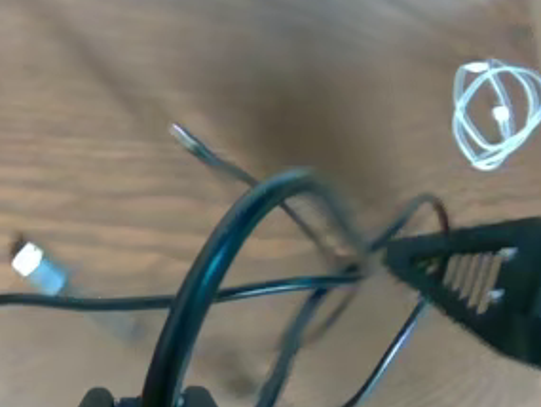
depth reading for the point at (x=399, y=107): 66 centimetres
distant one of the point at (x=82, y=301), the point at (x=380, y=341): The point at (x=380, y=341)
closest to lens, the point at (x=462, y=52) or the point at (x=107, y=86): The point at (x=107, y=86)
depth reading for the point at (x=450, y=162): 71 centimetres
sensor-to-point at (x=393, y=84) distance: 66 centimetres
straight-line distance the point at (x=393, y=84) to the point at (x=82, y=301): 42 centimetres
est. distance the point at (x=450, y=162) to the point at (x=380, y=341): 24 centimetres
